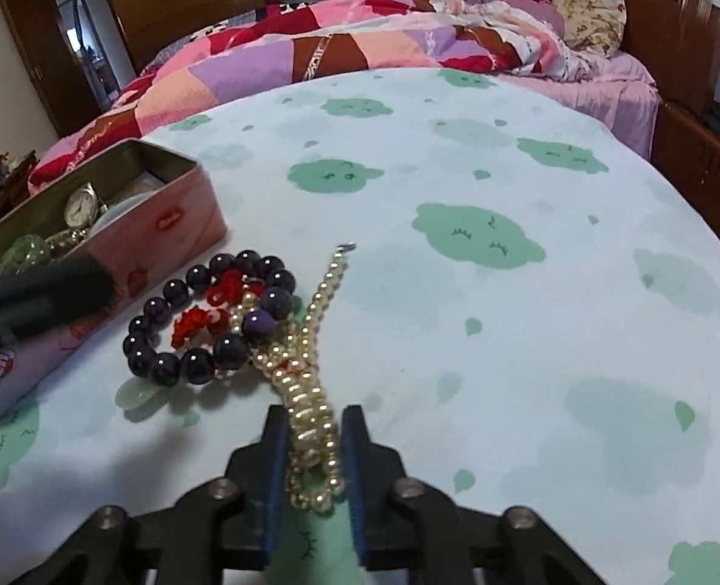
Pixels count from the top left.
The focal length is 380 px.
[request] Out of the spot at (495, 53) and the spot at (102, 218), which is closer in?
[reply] The spot at (102, 218)
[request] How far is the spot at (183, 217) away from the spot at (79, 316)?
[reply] 111 mm
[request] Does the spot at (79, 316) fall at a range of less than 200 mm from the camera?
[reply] Yes
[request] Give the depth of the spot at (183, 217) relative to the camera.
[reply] 186 mm
